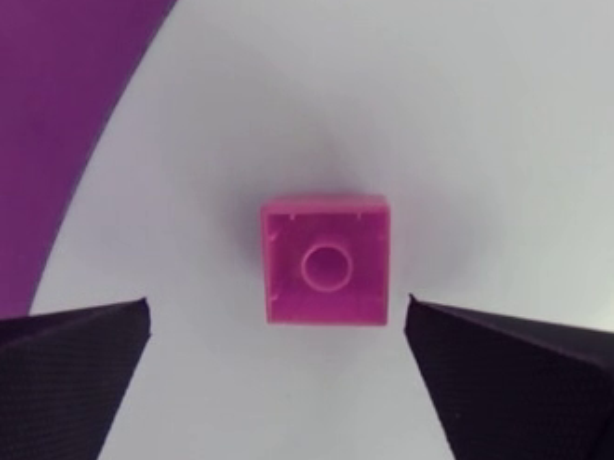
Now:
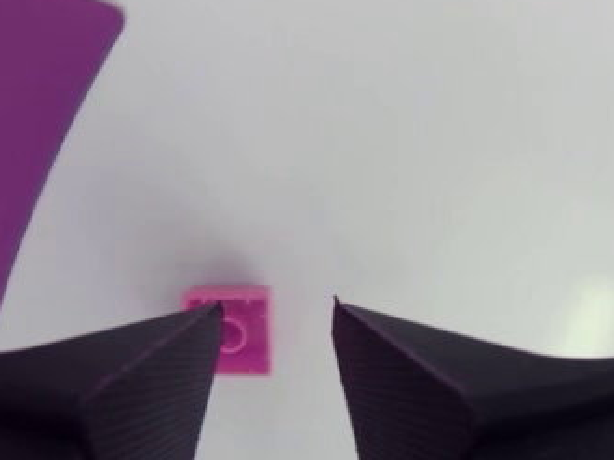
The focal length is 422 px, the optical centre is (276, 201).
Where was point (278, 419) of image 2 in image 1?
hidden
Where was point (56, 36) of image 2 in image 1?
out of view
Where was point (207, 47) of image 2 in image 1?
out of view
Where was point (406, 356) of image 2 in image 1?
on the gripper
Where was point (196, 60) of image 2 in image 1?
out of view
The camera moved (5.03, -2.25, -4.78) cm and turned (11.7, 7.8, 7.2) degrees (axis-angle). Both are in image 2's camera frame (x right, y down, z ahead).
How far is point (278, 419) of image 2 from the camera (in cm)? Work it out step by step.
Same point in image 1: hidden, so can't triangulate
Depth by eye ≈ 16.8 cm
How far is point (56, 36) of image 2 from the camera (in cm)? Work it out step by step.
Same point in image 1: out of view, so can't triangulate
Depth by eye ≈ 17.7 cm
